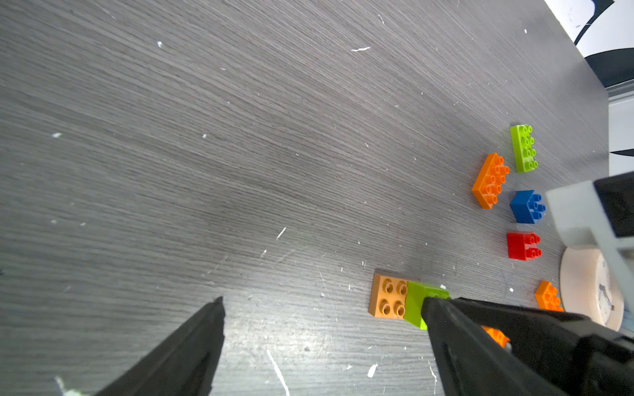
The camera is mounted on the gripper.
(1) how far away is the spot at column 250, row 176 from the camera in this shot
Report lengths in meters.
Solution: Somewhere near 0.158 meters.
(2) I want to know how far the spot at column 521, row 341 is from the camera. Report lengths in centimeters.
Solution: I'd say 10.9 centimeters.
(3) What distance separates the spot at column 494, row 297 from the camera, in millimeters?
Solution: I'd estimate 276 millimeters.
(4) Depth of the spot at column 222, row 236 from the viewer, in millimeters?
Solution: 147 millimeters, roughly.
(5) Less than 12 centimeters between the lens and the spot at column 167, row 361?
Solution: yes
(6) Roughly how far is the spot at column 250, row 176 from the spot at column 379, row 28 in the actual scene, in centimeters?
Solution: approx 19.4 centimeters
